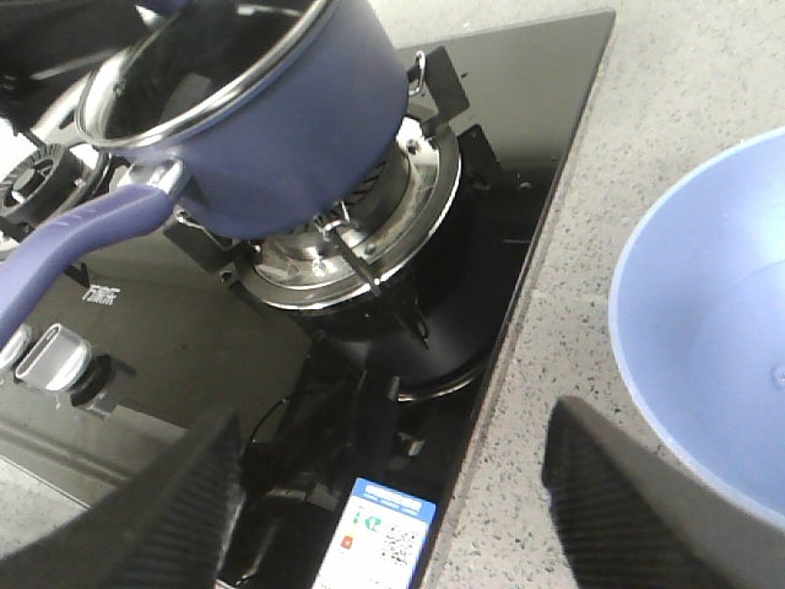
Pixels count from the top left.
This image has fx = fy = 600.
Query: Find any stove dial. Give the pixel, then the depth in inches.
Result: (55, 356), 17.2 inches
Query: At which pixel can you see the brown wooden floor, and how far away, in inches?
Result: I can't find the brown wooden floor in this picture.
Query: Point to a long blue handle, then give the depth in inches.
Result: (74, 239), 10.1 inches
